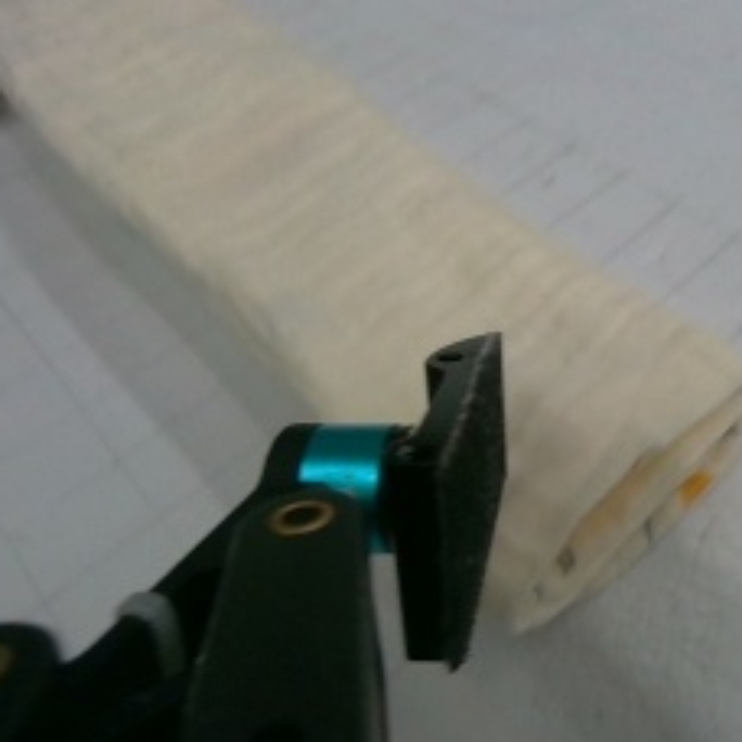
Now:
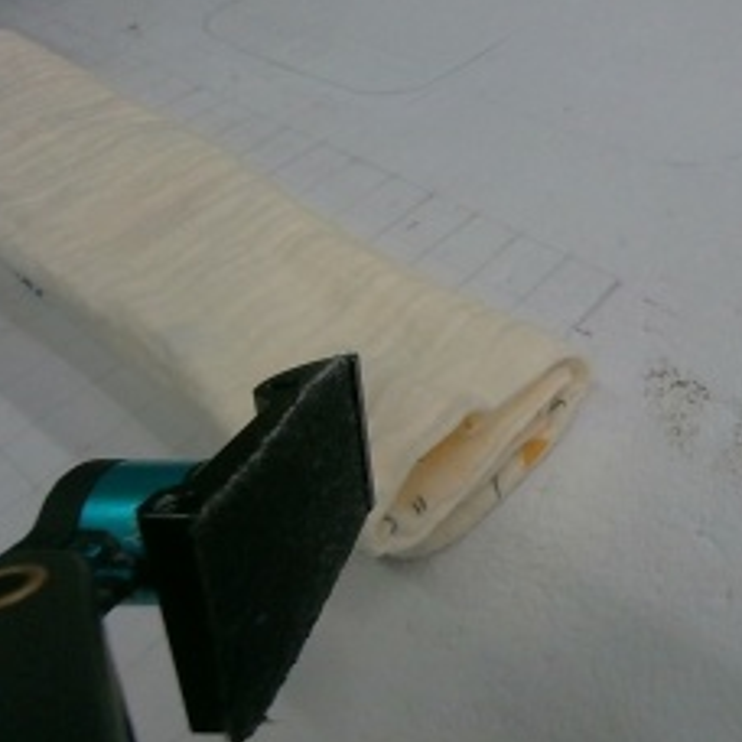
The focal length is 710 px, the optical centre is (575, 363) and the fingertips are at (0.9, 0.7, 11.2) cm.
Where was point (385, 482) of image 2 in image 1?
[539, 545]
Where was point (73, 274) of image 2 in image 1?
[171, 221]
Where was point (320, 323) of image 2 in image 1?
[450, 308]
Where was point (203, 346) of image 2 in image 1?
[312, 326]
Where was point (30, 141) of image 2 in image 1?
[135, 57]
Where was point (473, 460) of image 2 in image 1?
[631, 504]
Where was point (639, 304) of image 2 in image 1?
out of view
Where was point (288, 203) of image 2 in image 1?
[411, 148]
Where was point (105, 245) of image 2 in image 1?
[208, 188]
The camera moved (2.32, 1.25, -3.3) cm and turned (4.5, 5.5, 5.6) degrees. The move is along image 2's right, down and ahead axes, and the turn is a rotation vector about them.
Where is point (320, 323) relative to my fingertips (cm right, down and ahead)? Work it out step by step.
In image 1: (450, 308)
Lens distortion: small
Corrected for the turn = (450, 308) rotated by (-4.5, -5.5, -5.6) degrees = (377, 379)
Shift in x = 377 − 320 = 57 px
Pixels from centre = 377 − 575 = -198 px
Depth = (focal length × move right − pixels from centre × move ahead) / shift = (710 × 2.32 − (-198) × (-3.3)) / 57 = (1647.2 − 653.4) / 57 = 993.8 / 57 = 17.4 cm
Right of the camera = (x − centre x) × depth / focal length = (320 − 575) × 17.4 / 710 = -6.2 cm
Down from the camera = (y − centre y) × depth / focal length = (323 − 363) × 17.4 / 710 = -1.0 cm
Offset = (right, down, depth) − fingertips = (-6.2, -1.0, 17.4) − (0.9, 0.7, 11.2) = (-7.1, -1.7, 6.2) cm
Would the fingertips close on that exact spot? no
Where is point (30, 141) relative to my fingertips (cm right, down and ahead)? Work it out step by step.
In image 1: (135, 57)
Lens distortion: small, but the point shifts too little to triangulate reliably
Depth by eye ≈ 23.0 cm
Right of the camera ≈ -17.8 cm
Down from the camera ≈ -7.3 cm
Offset = (right, down, depth) − fingertips = (-17.8, -7.3, 23.0) − (0.9, 0.7, 11.2) = (-18.7, -8.0, 11.8) cm
Would the fingertips close on that exact spot? no
